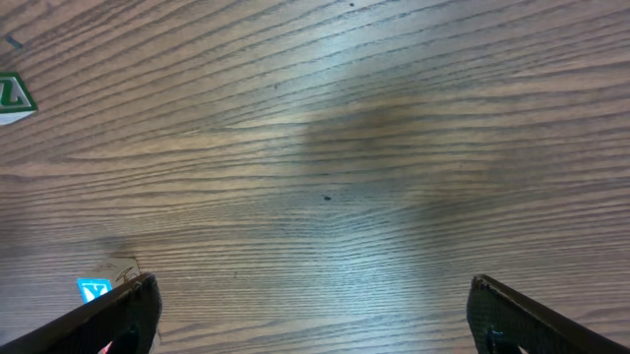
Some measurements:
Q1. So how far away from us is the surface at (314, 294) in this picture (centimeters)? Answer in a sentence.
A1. In camera coordinates, the surface at (314, 294) has a depth of 25.1 centimeters.

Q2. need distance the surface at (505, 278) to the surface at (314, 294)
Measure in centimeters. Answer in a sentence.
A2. As the crow flies, the surface at (505, 278) to the surface at (314, 294) is 13.8 centimeters.

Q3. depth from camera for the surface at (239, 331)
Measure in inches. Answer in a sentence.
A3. The surface at (239, 331) is at a depth of 10.9 inches.

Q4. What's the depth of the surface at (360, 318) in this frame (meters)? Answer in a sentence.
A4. The surface at (360, 318) appears at a camera distance of 0.251 meters.

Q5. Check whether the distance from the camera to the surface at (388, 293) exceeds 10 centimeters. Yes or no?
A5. yes

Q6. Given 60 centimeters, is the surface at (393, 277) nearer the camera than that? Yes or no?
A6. yes

